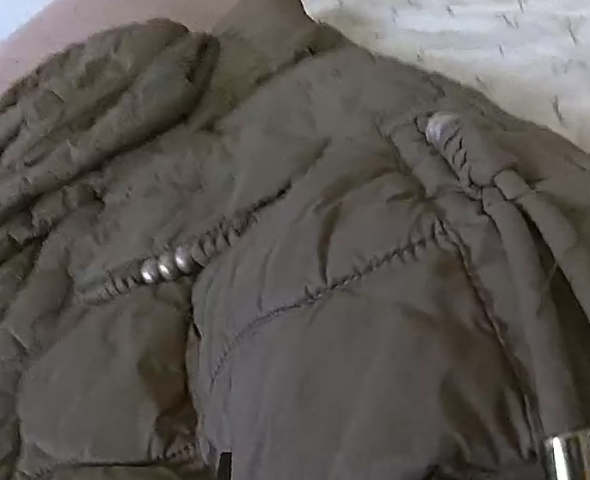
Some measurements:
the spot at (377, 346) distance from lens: 9.2 cm
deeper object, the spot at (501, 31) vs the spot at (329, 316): the spot at (501, 31)
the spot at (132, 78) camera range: 40.6 cm
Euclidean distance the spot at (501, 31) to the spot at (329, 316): 31.0 cm
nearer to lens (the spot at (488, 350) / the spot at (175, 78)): the spot at (488, 350)
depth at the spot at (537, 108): 23.5 cm
